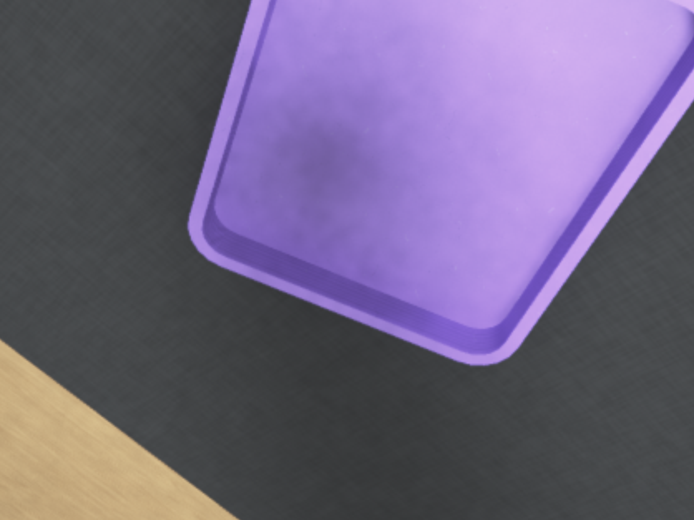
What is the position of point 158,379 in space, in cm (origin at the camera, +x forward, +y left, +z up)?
(48.5, 10.8, -6.9)

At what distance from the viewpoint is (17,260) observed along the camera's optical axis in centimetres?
44.9

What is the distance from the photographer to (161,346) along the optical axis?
1.536 feet

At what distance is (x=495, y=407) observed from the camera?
449 mm

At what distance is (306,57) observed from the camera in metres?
0.347

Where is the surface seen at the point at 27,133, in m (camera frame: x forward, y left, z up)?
(0.399, 0.150, 0.059)

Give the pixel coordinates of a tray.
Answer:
(444, 105)

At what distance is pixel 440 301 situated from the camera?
16.13 inches

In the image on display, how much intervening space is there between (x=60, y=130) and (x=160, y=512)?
6.063ft

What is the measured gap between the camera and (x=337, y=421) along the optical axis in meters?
0.478

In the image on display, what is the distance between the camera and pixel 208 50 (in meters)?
0.357

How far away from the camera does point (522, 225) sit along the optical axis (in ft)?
1.234
